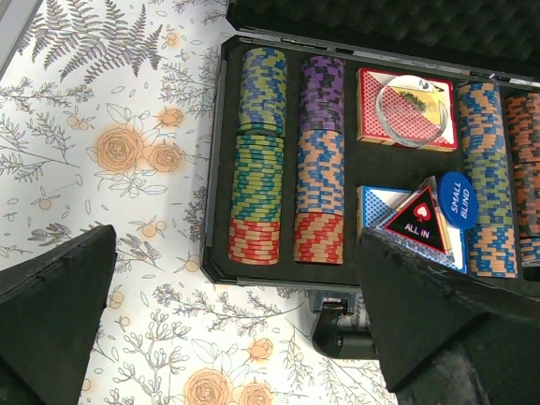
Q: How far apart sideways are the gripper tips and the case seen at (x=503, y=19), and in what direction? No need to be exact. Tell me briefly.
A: Close to 23 cm to the right.
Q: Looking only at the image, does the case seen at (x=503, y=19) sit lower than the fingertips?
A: No.
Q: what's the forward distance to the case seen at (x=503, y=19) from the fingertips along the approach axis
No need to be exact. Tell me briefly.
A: 25 cm or so.
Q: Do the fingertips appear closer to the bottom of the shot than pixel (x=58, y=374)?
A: No.
